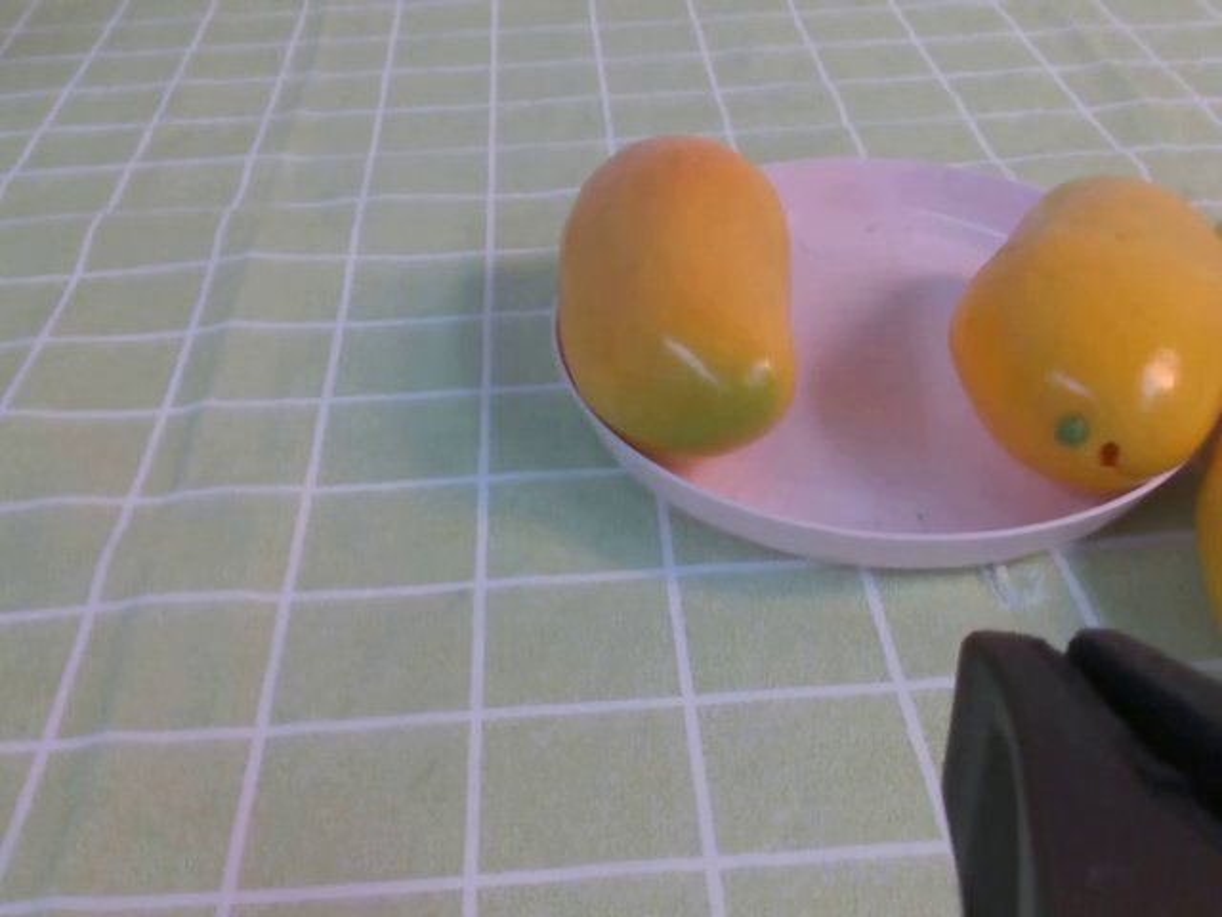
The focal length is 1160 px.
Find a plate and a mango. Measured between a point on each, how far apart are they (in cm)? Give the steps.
Plate: pixel (881, 472), depth ~ 31.4 cm
Mango: pixel (673, 297), depth ~ 28.2 cm
Offset in the image plane ~ 7.2 cm
Depth offset = 31.4 - 28.2 = 3.2 cm
Total distance = sqrt(offset in the image plane**2 + depth offset**2) = sqrt(7.2**2 + 3.2**2) = 7.9 cm
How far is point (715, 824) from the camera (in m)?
0.240
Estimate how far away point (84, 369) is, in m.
0.365
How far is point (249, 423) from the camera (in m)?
0.343
